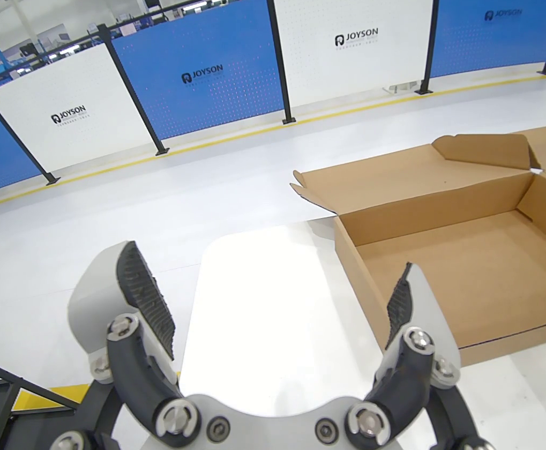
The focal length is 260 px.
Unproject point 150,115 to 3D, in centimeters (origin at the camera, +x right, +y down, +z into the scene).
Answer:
(-120.0, -107.1, 255.8)

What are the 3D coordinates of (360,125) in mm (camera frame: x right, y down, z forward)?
(787, -898, 2396)

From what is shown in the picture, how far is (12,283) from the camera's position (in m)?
1.55

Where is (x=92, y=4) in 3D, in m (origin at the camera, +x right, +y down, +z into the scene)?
(-2.459, -3.021, 3.456)

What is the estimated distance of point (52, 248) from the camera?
69.32 inches

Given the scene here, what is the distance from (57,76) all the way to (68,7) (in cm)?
229.7

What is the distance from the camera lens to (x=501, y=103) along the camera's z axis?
231.0 centimetres

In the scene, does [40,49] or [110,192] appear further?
[40,49]

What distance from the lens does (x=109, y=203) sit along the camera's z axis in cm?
207.8

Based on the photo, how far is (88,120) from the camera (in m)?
2.44

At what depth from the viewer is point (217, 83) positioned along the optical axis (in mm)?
2509

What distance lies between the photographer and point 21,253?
70.07 inches

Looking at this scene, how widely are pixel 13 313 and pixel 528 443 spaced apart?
2.13 meters

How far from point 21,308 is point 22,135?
76.34 inches

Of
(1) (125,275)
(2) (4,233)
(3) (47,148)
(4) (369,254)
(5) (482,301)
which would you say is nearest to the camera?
(1) (125,275)

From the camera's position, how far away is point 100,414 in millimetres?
65

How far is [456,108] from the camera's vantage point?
2355 mm

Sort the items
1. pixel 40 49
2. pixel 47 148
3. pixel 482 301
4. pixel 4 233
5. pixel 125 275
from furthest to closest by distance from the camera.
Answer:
pixel 40 49, pixel 47 148, pixel 4 233, pixel 482 301, pixel 125 275

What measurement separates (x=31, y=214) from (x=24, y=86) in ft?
3.65

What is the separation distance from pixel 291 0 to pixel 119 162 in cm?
218.0

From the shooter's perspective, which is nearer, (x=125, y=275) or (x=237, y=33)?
(x=125, y=275)

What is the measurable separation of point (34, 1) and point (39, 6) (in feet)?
0.28

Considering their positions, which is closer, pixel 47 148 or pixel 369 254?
pixel 369 254
